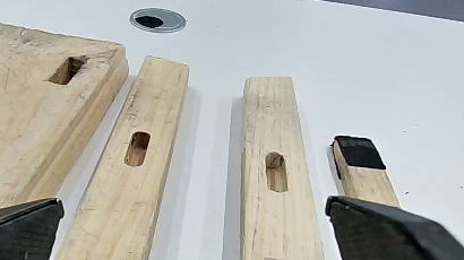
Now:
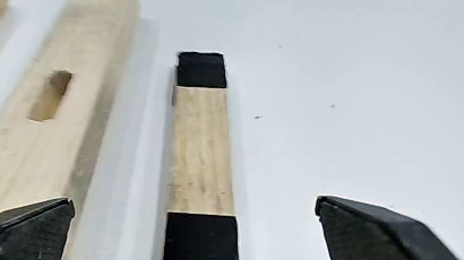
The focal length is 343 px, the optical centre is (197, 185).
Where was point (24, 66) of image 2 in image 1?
[219, 139]
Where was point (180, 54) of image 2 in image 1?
[337, 138]
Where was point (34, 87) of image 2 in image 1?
[261, 165]
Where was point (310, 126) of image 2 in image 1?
[448, 202]
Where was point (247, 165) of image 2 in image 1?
hidden
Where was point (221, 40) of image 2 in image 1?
[355, 123]
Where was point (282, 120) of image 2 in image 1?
[425, 195]
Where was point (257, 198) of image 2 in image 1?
out of view
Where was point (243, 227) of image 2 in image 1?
out of view
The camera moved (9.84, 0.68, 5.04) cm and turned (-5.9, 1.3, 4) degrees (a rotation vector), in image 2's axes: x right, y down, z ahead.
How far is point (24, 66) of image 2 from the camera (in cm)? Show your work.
In image 1: (219, 139)
Lens distortion: small
With the camera's turn undone = (219, 139) rotated by (5.9, -1.3, -4) degrees = (207, 101)
Shift in x = 207 - 24 = 183 px
Pixels from centre = 207 - 197 = 10 px
Depth = (focal length * move right - pixels from centre * move ahead) / shift = (343 * 9.84 - 10 * 5.04) / 183 = (3375.12 - 50.4) / 183 = 3324.72 / 183 = 18.2 cm
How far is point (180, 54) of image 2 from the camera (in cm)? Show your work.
In image 1: (337, 138)
Lens distortion: small
With the camera's turn undone = (337, 138) rotated by (5.9, -1.3, -4) degrees = (326, 92)
Shift in x = 326 - 180 = 146 px
Pixels from centre = 326 - 197 = 129 px
Depth = (focal length * move right - pixels from centre * move ahead) / shift = (343 * 9.84 - 129 * 5.04) / 146 = (3375.12 - 650.16) / 146 = 2724.96 / 146 = 18.7 cm
